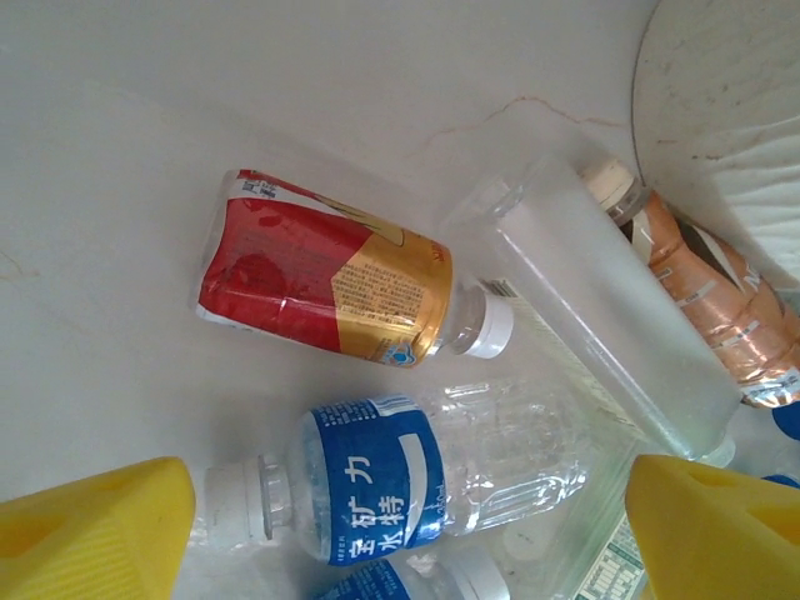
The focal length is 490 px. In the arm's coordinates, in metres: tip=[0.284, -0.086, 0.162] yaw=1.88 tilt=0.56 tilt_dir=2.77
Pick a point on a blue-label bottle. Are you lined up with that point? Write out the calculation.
Blue-label bottle: at (376, 480)
Where the gripper would land: (292, 370)
Offset right in the image ≈ 0.021 m
Offset up in the image ≈ -0.034 m
Image right, in the arm's axes = (cos(yaw), sin(yaw)) = (cos(1.88), sin(1.88)) = (-0.304, 0.953)
Image up, in the arm's axes = (-sin(yaw), cos(yaw)) = (-0.953, -0.304)
Move = offset right × image right + offset up × image up = 0.021 × (-0.304, 0.953) + (-0.034) × (-0.953, -0.304) = (0.026, 0.030) m
Goal = tip + move = (0.284, -0.086) + (0.026, 0.030) = (0.310, -0.056) m
Length of the move = √(0.026² + 0.030²) = 0.040 m
Lined up (within 0.02 m)? 0.040 ≥ 0.02, so no
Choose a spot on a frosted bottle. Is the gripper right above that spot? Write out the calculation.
Frosted bottle: at (613, 314)
Where the gripper would land: (292, 370)
Offset right in the image ≈ 0.135 m
Offset up in the image ≈ 0.024 m
Image right, in the arm's axes = (cos(yaw), sin(yaw)) = (cos(1.88), sin(1.88)) = (-0.304, 0.953)
Image up, in the arm's axes = (-sin(yaw), cos(yaw)) = (-0.953, -0.304)
Move = offset right × image right + offset up × image up = 0.135 × (-0.304, 0.953) + 0.024 × (-0.953, -0.304) = (-0.064, 0.121) m
Goal = tip + move = (0.284, -0.086) + (-0.064, 0.121) = (0.220, 0.035) m
Length of the move = √((-0.064)² + 0.121²) = 0.137 m
Lined up (within 0.02 m)? 0.137 ≥ 0.02, so no
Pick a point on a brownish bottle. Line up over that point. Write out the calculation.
Brownish bottle: at (713, 301)
Where the gripper would land: (292, 370)
Offset right in the image ≈ 0.203 m
Offset up in the image ≈ 0.028 m
Image right, in the arm's axes = (cos(yaw), sin(yaw)) = (cos(1.88), sin(1.88)) = (-0.304, 0.953)
Image up, in the arm's axes = (-sin(yaw), cos(yaw)) = (-0.953, -0.304)
Move = offset right × image right + offset up × image up = 0.203 × (-0.304, 0.953) + 0.028 × (-0.953, -0.304) = (-0.088, 0.185) m
Goal = tip + move = (0.284, -0.086) + (-0.088, 0.185) = (0.196, 0.099) m
Length of the move = √((-0.088)² + 0.185²) = 0.205 m
Lined up already (within 0.02 m)? 0.205 ≥ 0.02, so no
